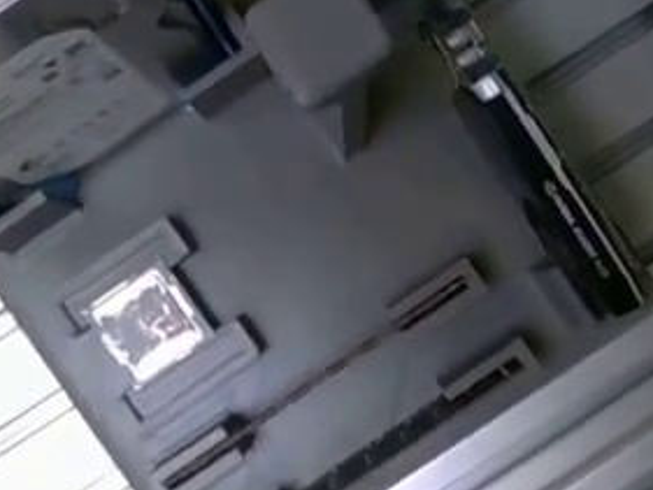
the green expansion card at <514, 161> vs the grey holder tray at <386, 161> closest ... the green expansion card
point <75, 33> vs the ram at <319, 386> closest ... point <75, 33>
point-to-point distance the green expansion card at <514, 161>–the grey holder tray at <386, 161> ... 78 mm
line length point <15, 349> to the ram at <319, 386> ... 124 mm
